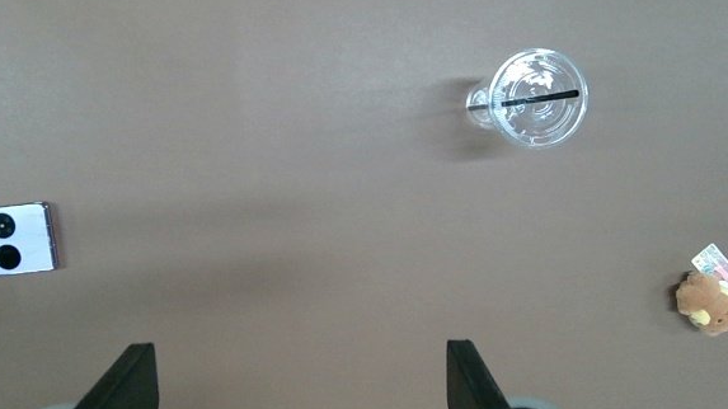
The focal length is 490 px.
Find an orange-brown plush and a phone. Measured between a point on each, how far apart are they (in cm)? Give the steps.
Orange-brown plush: at (708, 302), depth ≈ 61.4 cm
Phone: at (19, 229), depth ≈ 60.3 cm
Difference in the image plane ≈ 86.6 cm
Depth difference = 61.4 − 60.3 = 1.1 cm
Total distance = √(difference in the image plane² + depth difference²) = √(86.6² + 1.1²) = 86.6 cm
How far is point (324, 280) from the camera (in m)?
0.634
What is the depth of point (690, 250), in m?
0.640
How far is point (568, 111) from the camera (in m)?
0.473
